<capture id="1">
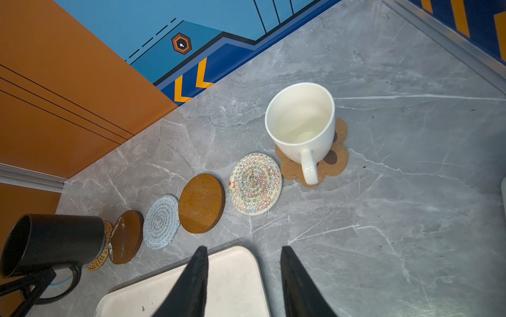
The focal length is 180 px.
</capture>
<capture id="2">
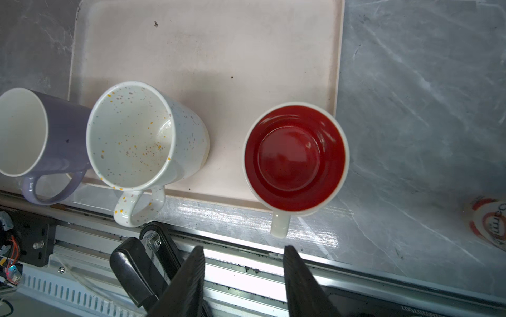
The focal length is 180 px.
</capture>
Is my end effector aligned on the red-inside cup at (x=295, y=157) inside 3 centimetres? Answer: no
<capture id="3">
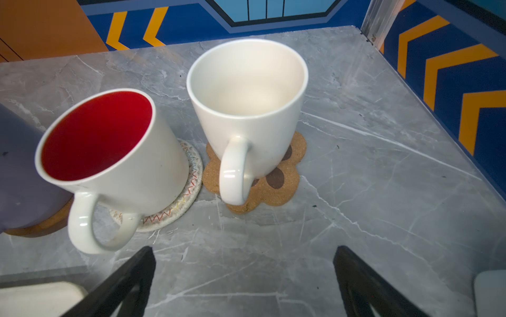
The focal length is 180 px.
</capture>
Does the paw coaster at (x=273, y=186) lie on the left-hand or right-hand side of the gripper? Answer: right
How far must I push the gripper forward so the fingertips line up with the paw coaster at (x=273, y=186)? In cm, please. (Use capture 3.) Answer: about 8.9 centimetres
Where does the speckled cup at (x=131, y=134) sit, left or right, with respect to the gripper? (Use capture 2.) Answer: left
